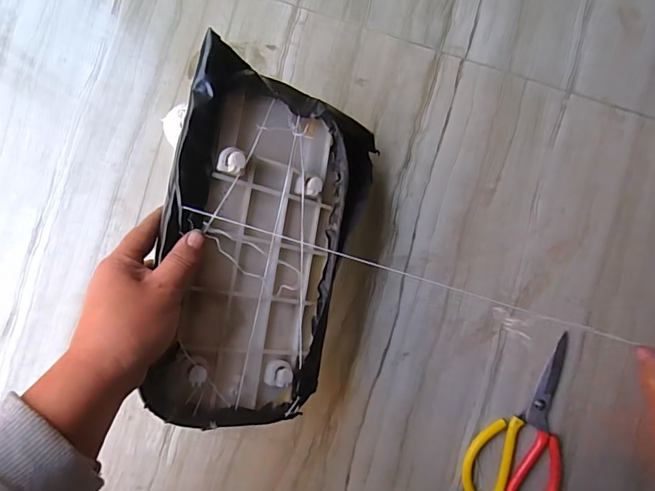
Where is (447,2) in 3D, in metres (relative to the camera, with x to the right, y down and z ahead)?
(0.135, -0.273, 0.494)

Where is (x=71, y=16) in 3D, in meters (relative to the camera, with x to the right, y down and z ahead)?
(-0.272, -0.244, 0.469)

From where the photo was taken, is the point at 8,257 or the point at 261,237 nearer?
the point at 261,237

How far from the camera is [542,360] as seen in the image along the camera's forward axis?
0.485 metres

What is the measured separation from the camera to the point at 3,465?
0.224m

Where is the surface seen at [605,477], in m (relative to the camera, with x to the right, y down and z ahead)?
(0.313, 0.261, 0.495)

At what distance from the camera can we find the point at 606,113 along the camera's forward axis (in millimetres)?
500

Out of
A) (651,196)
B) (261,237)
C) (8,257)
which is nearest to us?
(261,237)

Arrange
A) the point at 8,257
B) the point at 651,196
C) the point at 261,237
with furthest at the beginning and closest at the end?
the point at 651,196
the point at 8,257
the point at 261,237

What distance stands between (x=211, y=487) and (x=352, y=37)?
1.662 ft

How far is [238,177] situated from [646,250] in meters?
0.461

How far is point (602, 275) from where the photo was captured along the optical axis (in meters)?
0.497

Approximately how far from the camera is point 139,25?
47.6cm

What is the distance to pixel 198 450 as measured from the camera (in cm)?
46.1

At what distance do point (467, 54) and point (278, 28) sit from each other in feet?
0.697

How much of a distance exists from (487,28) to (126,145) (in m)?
0.419

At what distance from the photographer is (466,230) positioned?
1.602 ft

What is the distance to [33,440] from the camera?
233 mm

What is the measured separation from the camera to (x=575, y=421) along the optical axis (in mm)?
494

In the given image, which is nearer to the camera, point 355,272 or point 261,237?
point 261,237

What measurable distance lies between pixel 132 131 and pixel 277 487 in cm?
40.8

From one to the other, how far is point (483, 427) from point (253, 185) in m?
0.359

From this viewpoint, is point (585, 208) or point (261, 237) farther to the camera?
point (585, 208)
